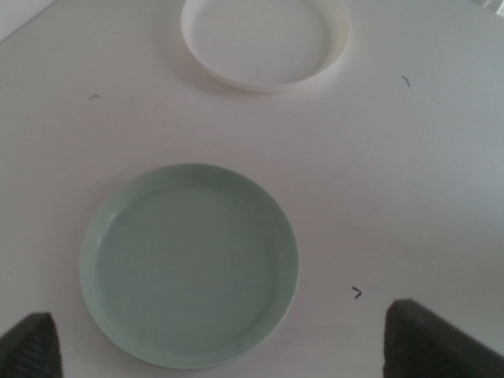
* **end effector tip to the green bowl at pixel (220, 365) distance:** 33.2 centimetres.
